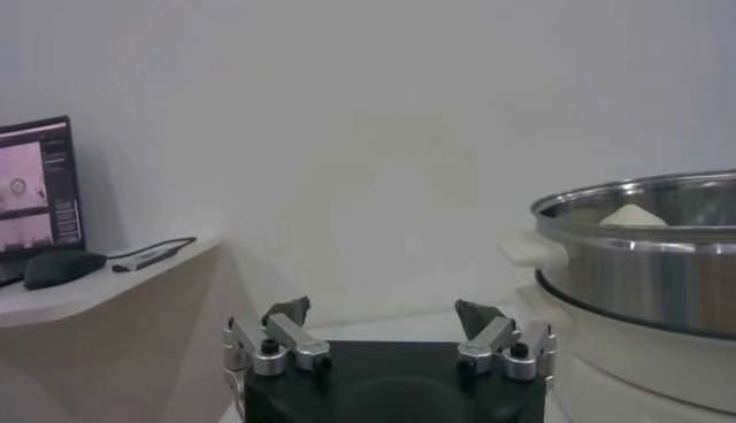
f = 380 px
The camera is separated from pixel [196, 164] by 72.3 cm.
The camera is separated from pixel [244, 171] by 71.4 cm.
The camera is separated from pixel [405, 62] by 66.0 cm.
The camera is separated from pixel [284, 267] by 73.0 cm.
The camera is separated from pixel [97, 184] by 75.2 cm.
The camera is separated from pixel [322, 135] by 69.0 cm.
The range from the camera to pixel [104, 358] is 79.6 cm.
